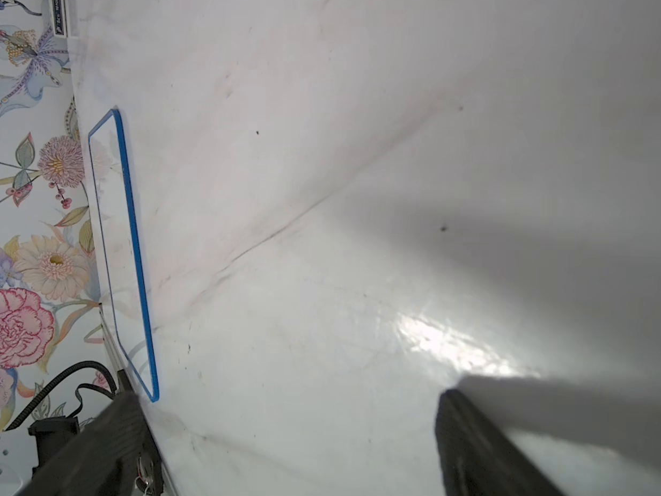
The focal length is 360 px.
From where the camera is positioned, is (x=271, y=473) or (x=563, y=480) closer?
(x=563, y=480)

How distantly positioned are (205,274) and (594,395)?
7.68 inches

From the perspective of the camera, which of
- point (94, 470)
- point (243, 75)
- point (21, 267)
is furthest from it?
point (21, 267)

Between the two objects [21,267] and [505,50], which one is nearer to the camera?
[505,50]

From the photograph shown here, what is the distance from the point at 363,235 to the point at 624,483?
76 mm

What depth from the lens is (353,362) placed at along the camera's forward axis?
135mm

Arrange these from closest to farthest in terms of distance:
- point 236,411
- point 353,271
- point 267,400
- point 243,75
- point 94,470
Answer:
1. point 94,470
2. point 353,271
3. point 243,75
4. point 267,400
5. point 236,411

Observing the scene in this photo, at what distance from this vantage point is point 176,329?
293mm

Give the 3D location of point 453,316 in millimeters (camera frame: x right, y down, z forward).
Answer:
(32, 17, 102)

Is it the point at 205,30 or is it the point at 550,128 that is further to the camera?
the point at 205,30

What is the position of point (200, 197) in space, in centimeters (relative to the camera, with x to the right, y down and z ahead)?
(-8.0, -2.9, 21.0)

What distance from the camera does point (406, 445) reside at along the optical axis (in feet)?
0.41

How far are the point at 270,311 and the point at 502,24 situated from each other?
0.445 ft

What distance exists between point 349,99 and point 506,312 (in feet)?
0.23

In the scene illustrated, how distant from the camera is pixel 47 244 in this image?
62.6 centimetres

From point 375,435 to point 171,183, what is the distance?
199 mm

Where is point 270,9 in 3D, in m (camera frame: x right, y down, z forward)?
(-0.024, -0.086, 0.131)

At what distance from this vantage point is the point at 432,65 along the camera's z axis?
0.296ft

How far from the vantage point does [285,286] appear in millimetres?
158

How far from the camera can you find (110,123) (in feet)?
1.17

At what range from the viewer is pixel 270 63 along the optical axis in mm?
137

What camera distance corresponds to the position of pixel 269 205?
0.513 ft

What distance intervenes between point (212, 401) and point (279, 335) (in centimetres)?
11.8
